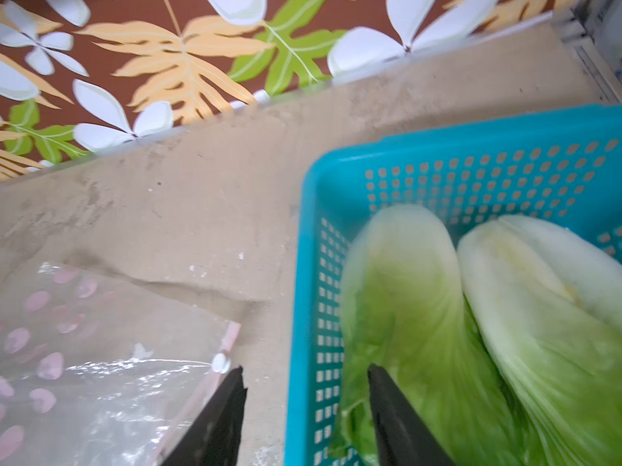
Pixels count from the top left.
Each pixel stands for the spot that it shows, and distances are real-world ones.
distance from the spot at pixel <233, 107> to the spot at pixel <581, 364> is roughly 19.9 inches
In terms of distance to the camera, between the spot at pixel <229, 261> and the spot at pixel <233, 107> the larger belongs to the spot at pixel <233, 107>.
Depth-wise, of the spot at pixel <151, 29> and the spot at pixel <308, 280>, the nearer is the spot at pixel <308, 280>.
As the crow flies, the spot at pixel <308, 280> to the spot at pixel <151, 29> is 15.4 inches.
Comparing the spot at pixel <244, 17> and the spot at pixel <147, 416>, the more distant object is the spot at pixel <244, 17>.
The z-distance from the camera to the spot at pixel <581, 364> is 5.7 inches.
